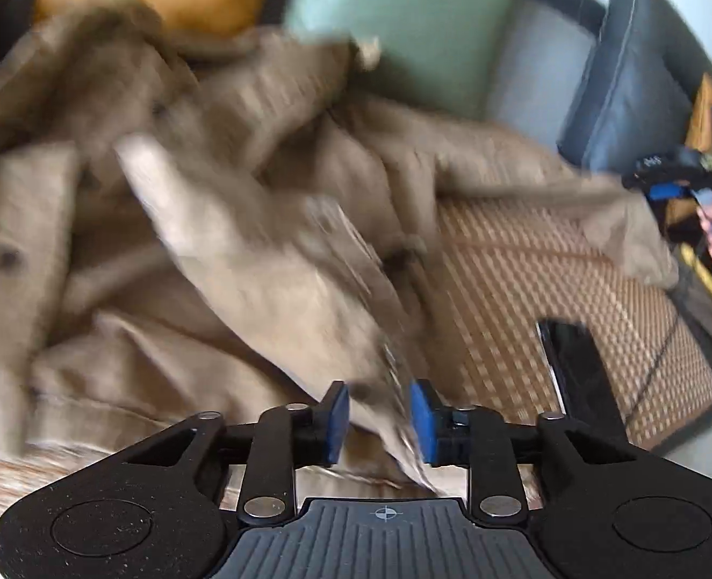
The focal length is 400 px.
Quick one: depth of the green cushion @ (409, 9)? I need it in metres.
=> It's roughly 0.493 m from the lens.
Quick one: depth of the black phone-like slab @ (579, 364)? I need it in metres.
=> It's roughly 0.341 m from the lens.
Quick one: depth of the spot at pixel (439, 294)? I need it in metres.
=> It's roughly 0.367 m from the lens.
Quick one: depth of the woven mat @ (538, 273)? I need it in metres.
=> It's roughly 0.437 m from the lens.
Quick one: depth of the spot at pixel (219, 284)? I need it in metres.
=> It's roughly 0.211 m from the lens.
